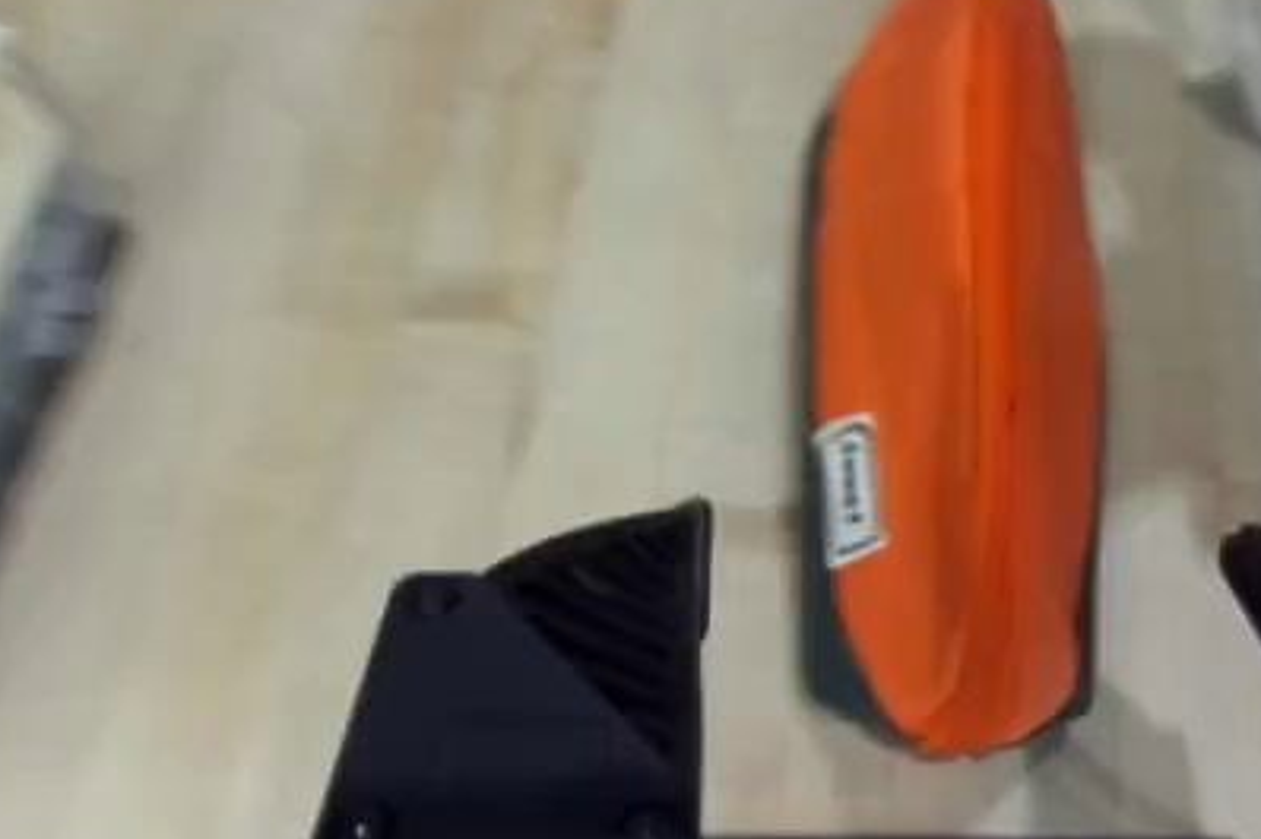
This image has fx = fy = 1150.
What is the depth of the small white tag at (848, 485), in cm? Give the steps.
True span ≈ 3.6 cm
Opposite edges: (842, 420), (855, 562)
Apparent span = √((855 − 842)² + (562 − 420)²) = 143 px
Distance from the camera = focal length × true span ÷ apparent span = 1150 × 3.6 ÷ 143 = 29.0 cm
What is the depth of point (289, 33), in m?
0.393
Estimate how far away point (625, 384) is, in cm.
34.9
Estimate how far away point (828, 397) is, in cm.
30.3
